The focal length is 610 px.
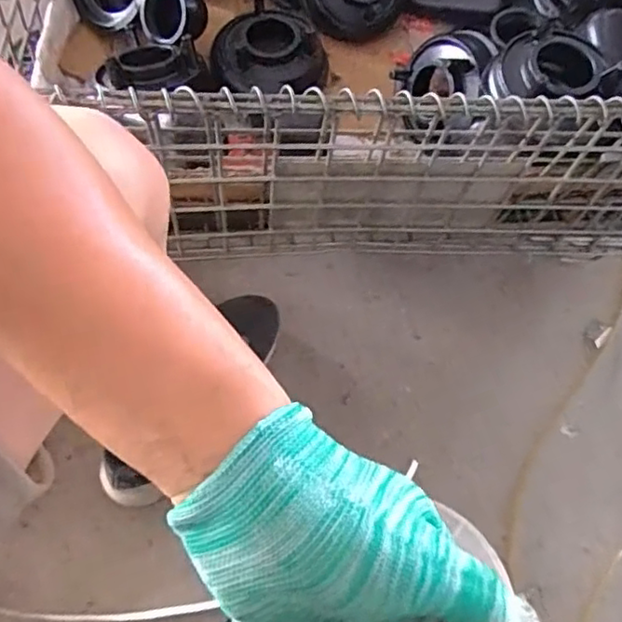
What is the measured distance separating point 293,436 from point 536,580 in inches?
25.17

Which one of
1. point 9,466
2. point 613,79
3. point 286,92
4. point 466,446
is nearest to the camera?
point 9,466

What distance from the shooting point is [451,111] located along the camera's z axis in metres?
0.504

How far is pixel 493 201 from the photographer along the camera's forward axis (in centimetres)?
62.3

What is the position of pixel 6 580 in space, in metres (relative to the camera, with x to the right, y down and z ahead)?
(-0.333, 0.293, 0.723)

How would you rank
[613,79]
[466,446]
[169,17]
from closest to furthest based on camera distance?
[613,79] → [169,17] → [466,446]

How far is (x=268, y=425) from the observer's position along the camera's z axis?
0.236 meters

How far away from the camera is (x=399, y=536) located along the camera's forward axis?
0.225m

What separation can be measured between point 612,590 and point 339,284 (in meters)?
0.504

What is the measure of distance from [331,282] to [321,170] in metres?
0.308

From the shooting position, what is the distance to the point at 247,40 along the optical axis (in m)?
0.707

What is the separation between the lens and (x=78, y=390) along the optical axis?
0.803 ft

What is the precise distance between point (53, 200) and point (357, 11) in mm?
651

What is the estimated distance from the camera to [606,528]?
0.762 metres

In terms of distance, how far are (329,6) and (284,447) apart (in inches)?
27.23

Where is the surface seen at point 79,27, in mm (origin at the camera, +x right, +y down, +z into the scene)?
(-292, -358, 751)

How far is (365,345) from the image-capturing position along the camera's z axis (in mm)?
831

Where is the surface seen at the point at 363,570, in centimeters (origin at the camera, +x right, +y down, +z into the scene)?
(1.8, 8.8, 21.9)

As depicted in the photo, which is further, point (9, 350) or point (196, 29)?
point (196, 29)

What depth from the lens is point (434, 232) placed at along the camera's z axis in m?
0.683

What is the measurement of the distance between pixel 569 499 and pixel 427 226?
404mm

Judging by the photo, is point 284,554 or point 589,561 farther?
point 589,561

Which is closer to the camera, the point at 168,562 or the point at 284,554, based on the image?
the point at 284,554
